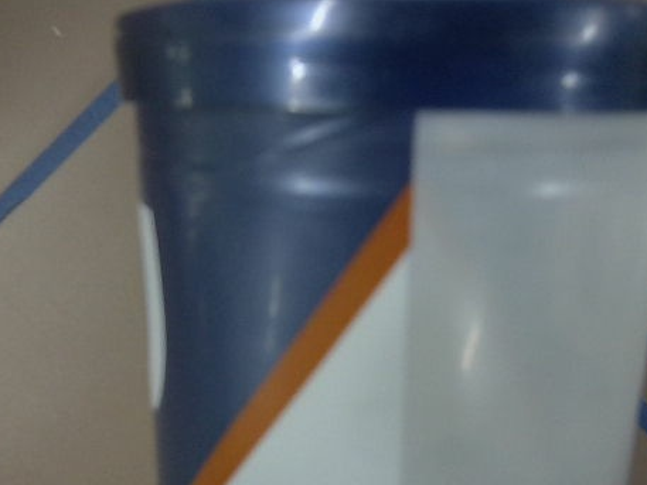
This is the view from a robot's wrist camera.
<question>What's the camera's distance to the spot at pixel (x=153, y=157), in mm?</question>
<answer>About 143 millimetres.</answer>
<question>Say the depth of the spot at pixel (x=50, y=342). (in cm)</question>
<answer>About 29.1 centimetres.</answer>
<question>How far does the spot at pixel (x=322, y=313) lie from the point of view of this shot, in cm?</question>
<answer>About 11.6 centimetres.</answer>
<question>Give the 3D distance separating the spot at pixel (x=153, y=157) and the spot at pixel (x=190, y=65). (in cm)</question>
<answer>About 2.3 centimetres.</answer>
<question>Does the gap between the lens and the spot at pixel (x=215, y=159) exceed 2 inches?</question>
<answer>Yep.</answer>
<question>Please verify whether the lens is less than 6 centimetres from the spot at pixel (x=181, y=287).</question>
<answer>Nope.</answer>
